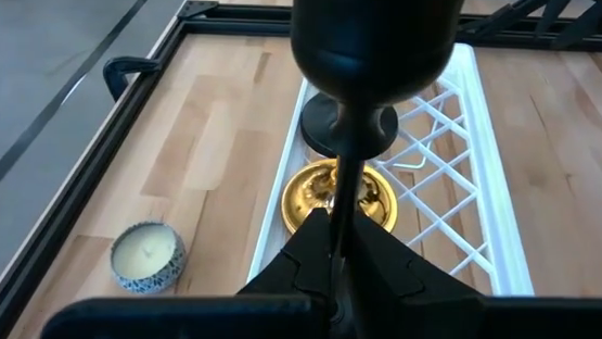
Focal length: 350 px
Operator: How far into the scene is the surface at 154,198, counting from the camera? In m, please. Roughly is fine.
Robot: 0.39 metres
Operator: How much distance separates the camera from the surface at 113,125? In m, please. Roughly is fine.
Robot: 0.44 metres
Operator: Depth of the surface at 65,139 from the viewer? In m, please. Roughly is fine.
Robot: 1.69 metres
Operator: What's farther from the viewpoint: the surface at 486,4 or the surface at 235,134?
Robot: The surface at 486,4
